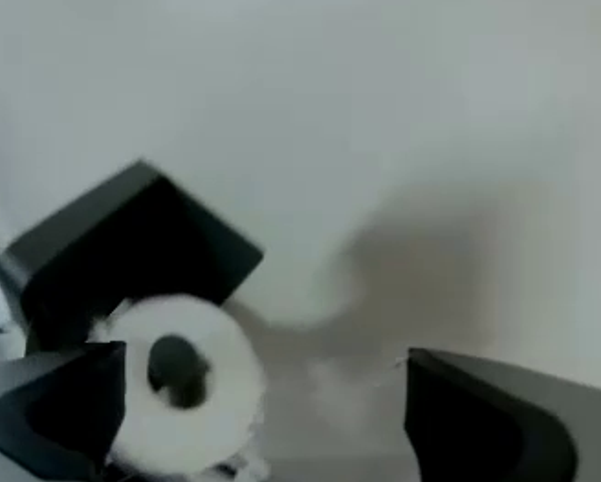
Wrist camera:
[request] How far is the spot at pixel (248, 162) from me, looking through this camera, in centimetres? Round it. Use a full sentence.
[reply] Seen from the camera, the spot at pixel (248, 162) lies at a depth of 13 centimetres.
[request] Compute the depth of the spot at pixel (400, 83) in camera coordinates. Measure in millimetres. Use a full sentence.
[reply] The spot at pixel (400, 83) lies at roughly 95 millimetres from the camera.
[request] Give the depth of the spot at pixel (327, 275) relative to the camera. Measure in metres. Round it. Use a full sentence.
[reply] The spot at pixel (327, 275) has a depth from the camera of 0.16 metres.
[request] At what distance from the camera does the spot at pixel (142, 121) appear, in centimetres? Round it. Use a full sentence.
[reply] In camera coordinates, the spot at pixel (142, 121) has a depth of 13 centimetres.
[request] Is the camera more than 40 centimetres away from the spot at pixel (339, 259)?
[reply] No.
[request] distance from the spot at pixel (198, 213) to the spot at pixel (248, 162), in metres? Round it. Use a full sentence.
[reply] The distance separating the spot at pixel (198, 213) and the spot at pixel (248, 162) is roughly 0.04 metres.
